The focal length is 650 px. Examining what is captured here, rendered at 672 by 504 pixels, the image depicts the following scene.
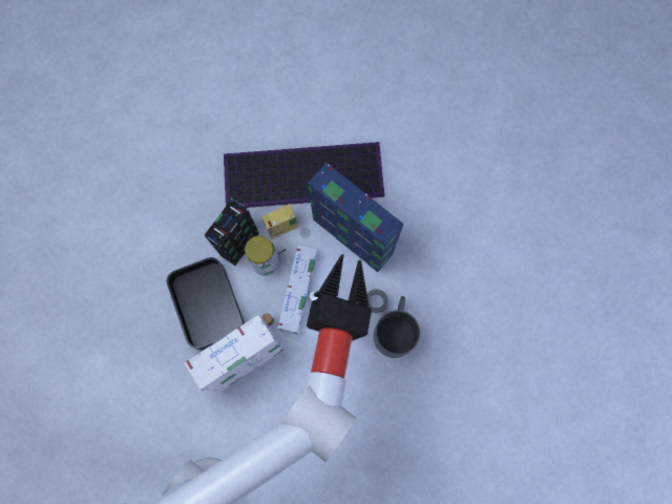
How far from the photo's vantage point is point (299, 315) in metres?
1.367

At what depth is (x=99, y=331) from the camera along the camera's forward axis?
1400mm

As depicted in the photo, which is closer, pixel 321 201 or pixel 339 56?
pixel 321 201

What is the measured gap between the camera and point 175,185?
147.5 cm

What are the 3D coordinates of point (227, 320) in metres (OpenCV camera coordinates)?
(-0.235, 0.149, 1.400)

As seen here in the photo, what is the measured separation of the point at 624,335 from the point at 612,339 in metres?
0.027

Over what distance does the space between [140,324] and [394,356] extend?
55.2 centimetres

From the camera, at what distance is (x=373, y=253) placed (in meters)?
1.304

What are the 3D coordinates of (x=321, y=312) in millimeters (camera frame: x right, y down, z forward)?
(-22, 94, 1005)

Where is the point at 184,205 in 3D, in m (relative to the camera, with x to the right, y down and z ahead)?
(-0.343, -0.106, 1.464)

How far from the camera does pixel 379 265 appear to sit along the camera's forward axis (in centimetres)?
135.0

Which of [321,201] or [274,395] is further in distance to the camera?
[274,395]

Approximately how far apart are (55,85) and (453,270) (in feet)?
3.368

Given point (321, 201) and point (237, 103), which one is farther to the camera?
point (237, 103)

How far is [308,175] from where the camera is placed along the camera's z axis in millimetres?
1460

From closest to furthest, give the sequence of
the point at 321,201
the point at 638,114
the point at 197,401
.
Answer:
the point at 321,201 < the point at 197,401 < the point at 638,114

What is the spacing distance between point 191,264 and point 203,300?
0.087m

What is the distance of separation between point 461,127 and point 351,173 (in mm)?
284

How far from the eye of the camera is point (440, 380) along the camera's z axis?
54.01 inches

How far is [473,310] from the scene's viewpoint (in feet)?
4.612

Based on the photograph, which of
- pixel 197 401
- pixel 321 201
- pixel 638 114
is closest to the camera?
pixel 321 201

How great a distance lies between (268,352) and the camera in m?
1.272

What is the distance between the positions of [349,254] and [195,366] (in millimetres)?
434
